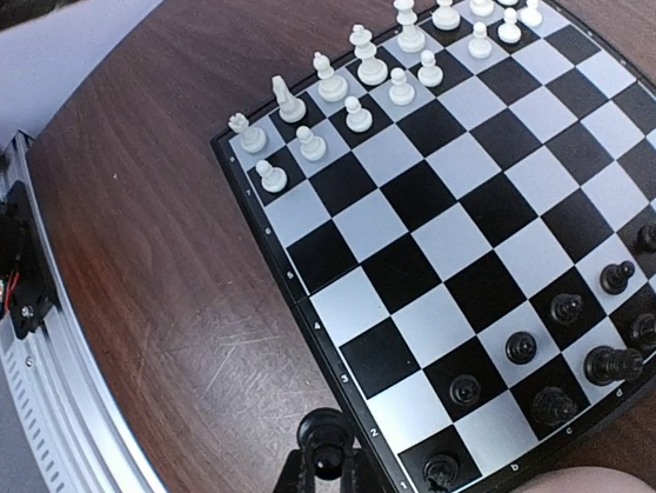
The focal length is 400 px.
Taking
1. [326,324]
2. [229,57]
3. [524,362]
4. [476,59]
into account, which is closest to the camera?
[524,362]

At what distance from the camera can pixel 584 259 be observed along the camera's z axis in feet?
0.57

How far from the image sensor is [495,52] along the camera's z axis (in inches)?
8.92

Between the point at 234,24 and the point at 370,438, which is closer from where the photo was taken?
the point at 370,438

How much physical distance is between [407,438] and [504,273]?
9.5 cm

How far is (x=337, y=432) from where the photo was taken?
0.316 feet

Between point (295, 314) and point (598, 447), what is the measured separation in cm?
18.3

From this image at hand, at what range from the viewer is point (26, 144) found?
428 millimetres

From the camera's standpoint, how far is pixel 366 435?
183 mm

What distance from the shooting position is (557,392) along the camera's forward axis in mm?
157

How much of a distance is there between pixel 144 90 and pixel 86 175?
103mm

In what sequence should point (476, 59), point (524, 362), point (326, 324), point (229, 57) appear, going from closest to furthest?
point (524, 362), point (326, 324), point (476, 59), point (229, 57)

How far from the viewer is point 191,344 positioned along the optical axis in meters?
0.25

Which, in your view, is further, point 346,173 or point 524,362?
point 346,173

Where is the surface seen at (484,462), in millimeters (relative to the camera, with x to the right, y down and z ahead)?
(76, 103, 161)

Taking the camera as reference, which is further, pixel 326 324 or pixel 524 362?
pixel 326 324

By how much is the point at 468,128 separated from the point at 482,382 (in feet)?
0.46

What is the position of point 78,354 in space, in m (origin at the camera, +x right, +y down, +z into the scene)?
(-0.204, 0.088, 0.274)

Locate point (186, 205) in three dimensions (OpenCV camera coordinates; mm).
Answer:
(-105, -31, 282)

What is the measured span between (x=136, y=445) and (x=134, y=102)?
1.021ft

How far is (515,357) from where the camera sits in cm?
16.8

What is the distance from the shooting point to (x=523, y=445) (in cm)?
15.8

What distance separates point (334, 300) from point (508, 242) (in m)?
0.10
